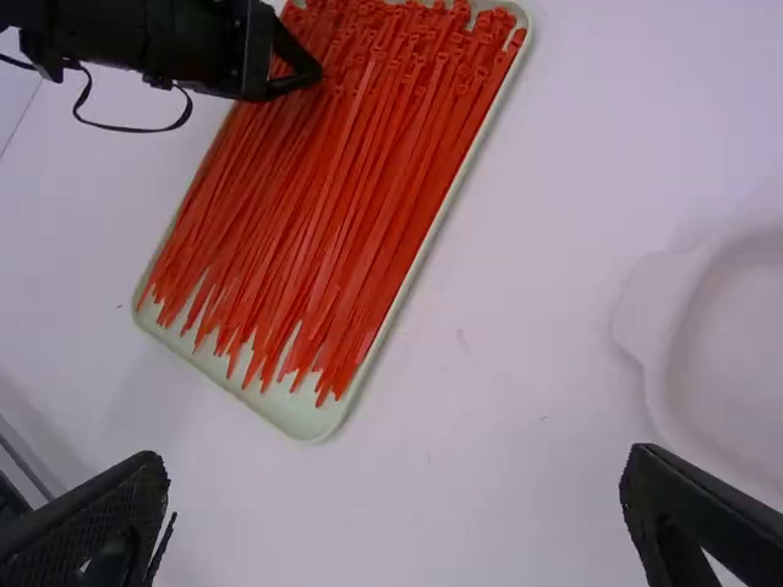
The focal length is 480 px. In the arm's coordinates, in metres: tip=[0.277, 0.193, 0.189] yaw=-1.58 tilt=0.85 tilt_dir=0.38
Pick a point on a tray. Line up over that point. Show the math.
Tray: pixel (306, 421)
Where the gripper would land: (545, 459)
Error right in the image ≈ -0.169 m
Error up in the image ≈ 0.028 m
Image right, in the arm's axes = (cos(yaw), sin(yaw)) = (cos(-1.58), sin(-1.58)) = (-0.009, -1.000)
Image up, in the arm's axes = (-sin(yaw), cos(yaw)) = (1.000, -0.009)
Move = error right × image right + error up × image up = -0.169 × (-0.009, -1.000) + 0.028 × (1.000, -0.009) = (0.030, 0.169) m
New position = tip + move = (0.277, 0.193) + (0.030, 0.169) = (0.307, 0.362) m
Distance to move = √(0.030² + 0.169²) = 0.172 m
Lined up already (within 0.02 m)? 0.172 ≥ 0.02, so no
